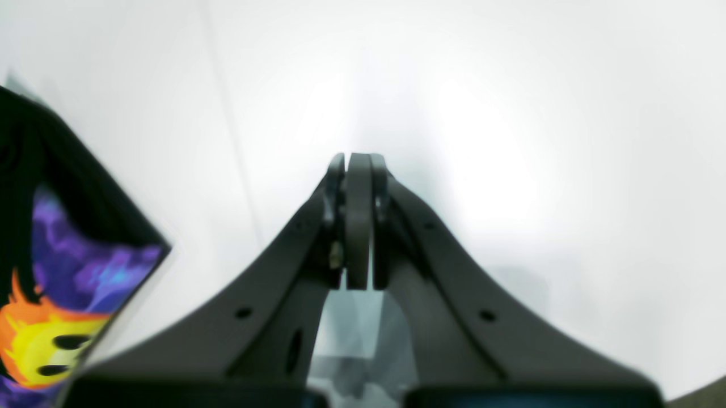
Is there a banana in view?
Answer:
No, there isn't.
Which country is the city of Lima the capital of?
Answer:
Lima is the capital of Peru.
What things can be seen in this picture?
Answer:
A dark gripper and a piece of black fabric with a purple, orange and yellow print are in view on a white surface.
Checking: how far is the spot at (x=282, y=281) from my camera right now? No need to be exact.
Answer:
7 cm or so.
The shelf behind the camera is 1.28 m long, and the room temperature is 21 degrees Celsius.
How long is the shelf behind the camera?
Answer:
The shelf is 1.28 m long.
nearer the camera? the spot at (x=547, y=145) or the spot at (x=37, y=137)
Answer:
The spot at (x=547, y=145) is the nearer one.
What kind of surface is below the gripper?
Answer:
It is a plain, smooth white surface.
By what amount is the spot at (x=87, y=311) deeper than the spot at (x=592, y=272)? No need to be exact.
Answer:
Around 6 cm, I think.
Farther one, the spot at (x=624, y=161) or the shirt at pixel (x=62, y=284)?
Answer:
I'd go with the shirt at pixel (x=62, y=284).
